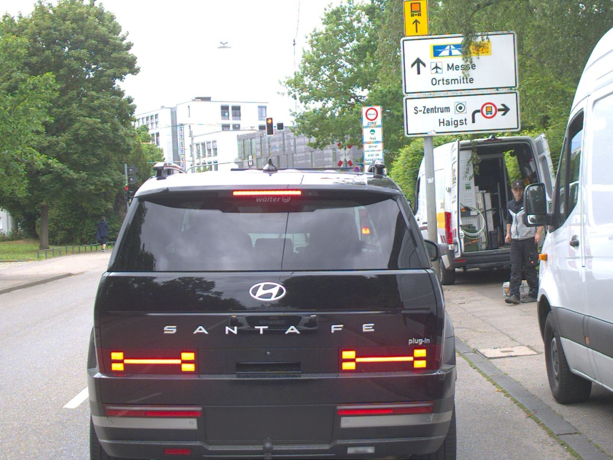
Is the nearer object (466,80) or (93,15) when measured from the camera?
(466,80)

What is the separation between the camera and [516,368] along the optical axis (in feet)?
39.9

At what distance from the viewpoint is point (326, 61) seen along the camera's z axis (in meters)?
63.5

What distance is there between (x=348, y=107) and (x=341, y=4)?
5.02 meters

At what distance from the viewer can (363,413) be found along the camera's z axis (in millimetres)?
5990

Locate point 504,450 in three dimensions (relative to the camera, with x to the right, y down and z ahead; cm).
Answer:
(125, 139, 828)

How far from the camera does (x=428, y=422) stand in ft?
20.0

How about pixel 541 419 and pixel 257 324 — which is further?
pixel 541 419

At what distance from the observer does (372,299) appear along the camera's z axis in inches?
238

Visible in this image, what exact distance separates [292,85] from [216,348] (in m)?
57.0

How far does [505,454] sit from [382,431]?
2.31 meters

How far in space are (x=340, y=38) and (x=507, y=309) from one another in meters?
44.0

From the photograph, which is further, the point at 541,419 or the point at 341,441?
the point at 541,419

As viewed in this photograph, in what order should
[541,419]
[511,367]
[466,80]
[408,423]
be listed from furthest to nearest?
[466,80]
[511,367]
[541,419]
[408,423]

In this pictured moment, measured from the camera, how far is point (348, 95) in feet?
208

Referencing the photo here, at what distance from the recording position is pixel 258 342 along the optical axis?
6013 millimetres

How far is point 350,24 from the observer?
62528 mm

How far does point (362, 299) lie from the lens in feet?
19.9

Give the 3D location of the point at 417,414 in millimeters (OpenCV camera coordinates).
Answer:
(505, 836, 5995)

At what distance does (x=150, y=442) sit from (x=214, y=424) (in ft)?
1.11

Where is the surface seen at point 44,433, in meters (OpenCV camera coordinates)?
(-1.78, 1.37, 8.94)

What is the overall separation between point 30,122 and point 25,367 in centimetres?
2330

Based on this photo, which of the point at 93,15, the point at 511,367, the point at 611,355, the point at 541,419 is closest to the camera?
the point at 611,355
